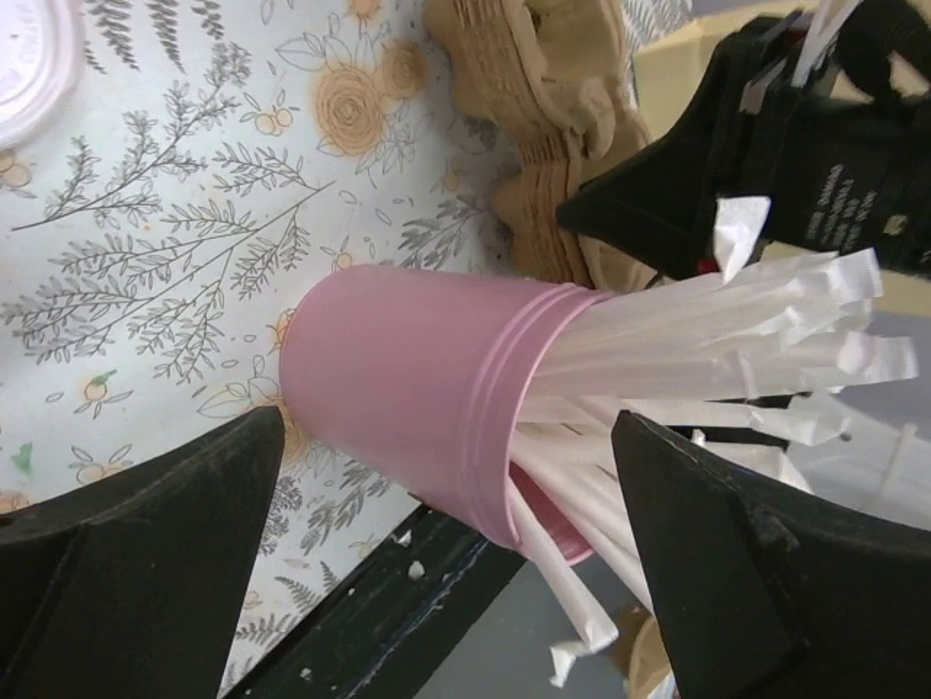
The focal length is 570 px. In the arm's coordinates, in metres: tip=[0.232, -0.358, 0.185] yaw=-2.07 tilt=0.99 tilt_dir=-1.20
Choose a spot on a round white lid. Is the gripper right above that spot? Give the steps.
Round white lid: pixel (40, 29)
Where the gripper would land: (205, 345)
Error right in the picture ≈ -0.053 m
Error up in the picture ≈ 0.119 m
Picture right, in the arm's axes = (cos(yaw), sin(yaw)) = (cos(-2.07), sin(-2.07)) = (-0.479, -0.878)
Picture up, in the arm's axes = (-sin(yaw), cos(yaw)) = (0.878, -0.479)
Move = error right × picture right + error up × picture up = -0.053 × (-0.479, -0.878) + 0.119 × (0.878, -0.479) = (0.130, -0.010) m
Goal = tip + move = (0.232, -0.358) + (0.130, -0.010) = (0.362, -0.368) m
Length of the move = √(0.130² + (-0.010)²) = 0.130 m
Lined up (within 0.02 m)? 0.130 ≥ 0.02, so no
